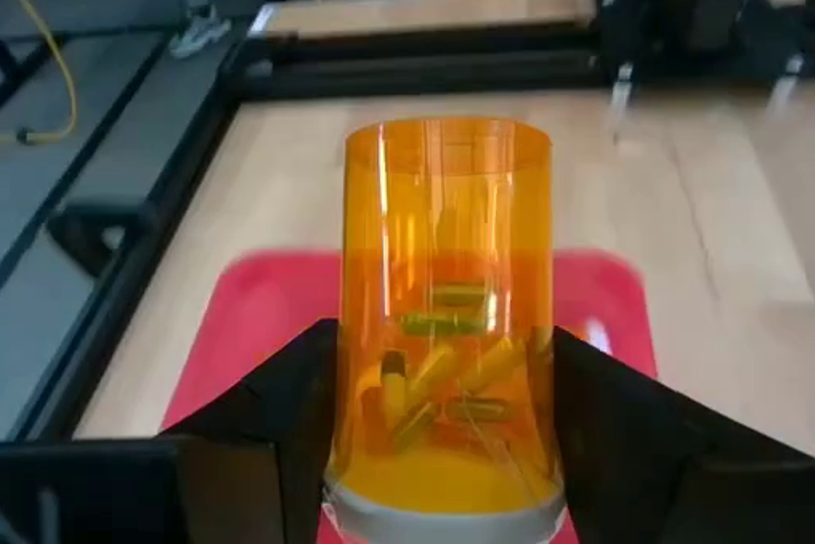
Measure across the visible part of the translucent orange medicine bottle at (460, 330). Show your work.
Actual size ≈ 3.6 cm
Endpoints: (339, 330), (551, 330)
Apparent size = 551 - 339 = 212 px
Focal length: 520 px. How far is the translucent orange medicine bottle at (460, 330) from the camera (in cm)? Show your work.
Depth = focal length · actual size / apparent size = 520 · 3.6 / 212 = 8.8 cm
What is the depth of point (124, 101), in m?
1.984
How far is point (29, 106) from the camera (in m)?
2.092
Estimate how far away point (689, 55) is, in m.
0.352
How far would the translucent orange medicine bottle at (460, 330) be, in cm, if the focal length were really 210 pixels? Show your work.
Depth = focal length · actual size / apparent size = 210 · 3.6 / 212 = 3.6 cm
